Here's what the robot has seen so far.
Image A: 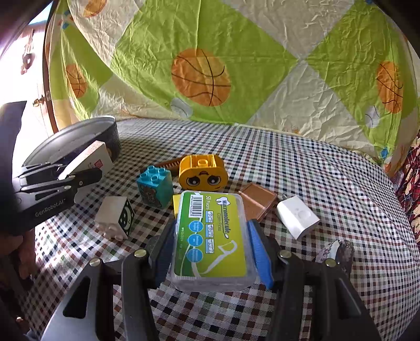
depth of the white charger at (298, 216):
15.9 cm
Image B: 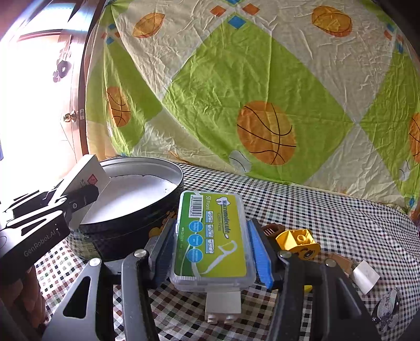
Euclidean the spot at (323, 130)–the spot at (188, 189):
35.5 cm
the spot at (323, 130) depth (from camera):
30.8 cm
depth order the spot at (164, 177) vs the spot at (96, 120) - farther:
the spot at (96, 120)
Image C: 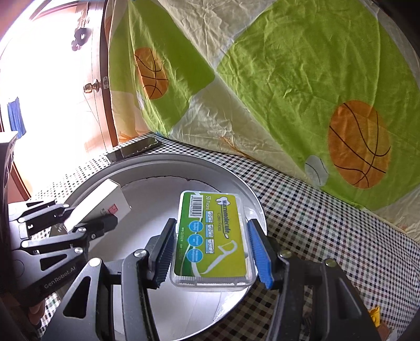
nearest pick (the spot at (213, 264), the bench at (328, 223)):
the spot at (213, 264)
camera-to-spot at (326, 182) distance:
28.0 cm
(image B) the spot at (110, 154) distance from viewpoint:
60.5 cm
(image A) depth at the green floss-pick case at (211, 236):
10.1 cm
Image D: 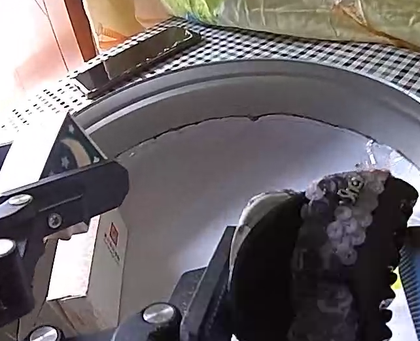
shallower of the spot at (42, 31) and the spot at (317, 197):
the spot at (317, 197)
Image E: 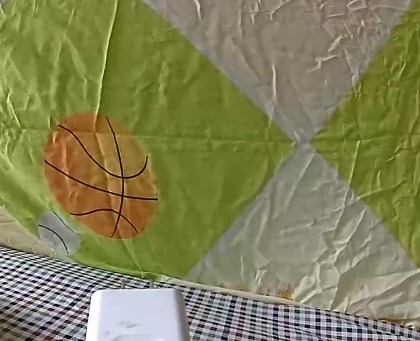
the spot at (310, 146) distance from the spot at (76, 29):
31.8 cm
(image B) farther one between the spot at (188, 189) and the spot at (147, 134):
the spot at (147, 134)
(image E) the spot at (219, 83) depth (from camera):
40.1 cm
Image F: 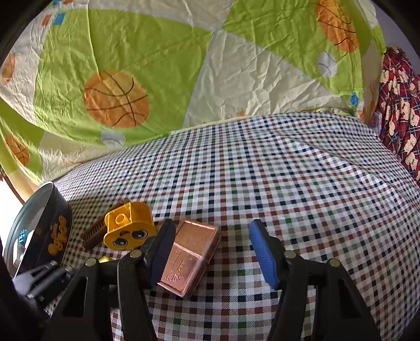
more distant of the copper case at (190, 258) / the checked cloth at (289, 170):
the checked cloth
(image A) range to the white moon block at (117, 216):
13.9 cm
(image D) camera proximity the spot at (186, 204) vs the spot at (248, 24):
the spot at (186, 204)
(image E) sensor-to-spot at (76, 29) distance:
39.7 cm
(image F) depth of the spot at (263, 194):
18.5 cm
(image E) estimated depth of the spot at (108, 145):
40.9 cm
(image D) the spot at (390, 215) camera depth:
10.0 cm
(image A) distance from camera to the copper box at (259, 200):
18.4 cm
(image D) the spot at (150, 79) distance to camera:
28.2 cm
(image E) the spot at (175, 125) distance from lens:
40.5 cm
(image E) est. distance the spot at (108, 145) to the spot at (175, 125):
8.5 cm
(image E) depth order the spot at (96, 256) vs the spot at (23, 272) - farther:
the spot at (96, 256)
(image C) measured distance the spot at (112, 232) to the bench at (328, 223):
35.6 cm
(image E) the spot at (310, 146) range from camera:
40.4 cm
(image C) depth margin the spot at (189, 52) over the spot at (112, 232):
8.3 cm
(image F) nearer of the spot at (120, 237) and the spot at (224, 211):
the spot at (120, 237)
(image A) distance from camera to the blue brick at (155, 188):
16.9 cm
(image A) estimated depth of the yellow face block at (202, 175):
19.8 cm
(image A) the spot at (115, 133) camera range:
26.9 cm
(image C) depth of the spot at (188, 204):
11.7 cm
